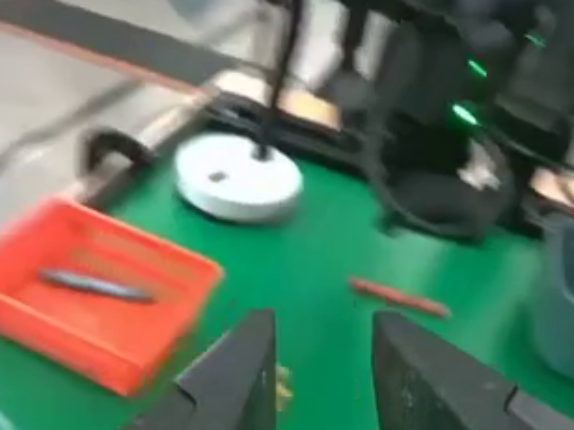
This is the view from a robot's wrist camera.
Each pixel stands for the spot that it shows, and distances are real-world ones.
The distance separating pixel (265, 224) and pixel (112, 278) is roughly 17 cm.
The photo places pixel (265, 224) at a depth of 60 cm.
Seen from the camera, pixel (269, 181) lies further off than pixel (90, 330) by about 16 cm.
